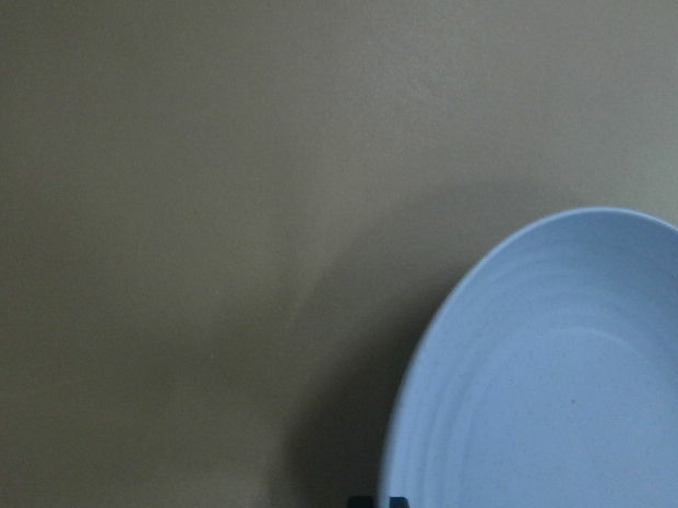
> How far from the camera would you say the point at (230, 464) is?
The camera is 174 millimetres from the point at (230, 464).
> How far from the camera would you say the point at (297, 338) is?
The camera is 188 millimetres from the point at (297, 338).
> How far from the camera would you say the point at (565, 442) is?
The camera is 203 millimetres from the point at (565, 442).
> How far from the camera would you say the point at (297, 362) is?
The camera is 186 millimetres from the point at (297, 362).
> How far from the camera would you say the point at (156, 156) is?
The camera is 181 millimetres from the point at (156, 156).
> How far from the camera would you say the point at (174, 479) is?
The camera is 167 millimetres from the point at (174, 479).
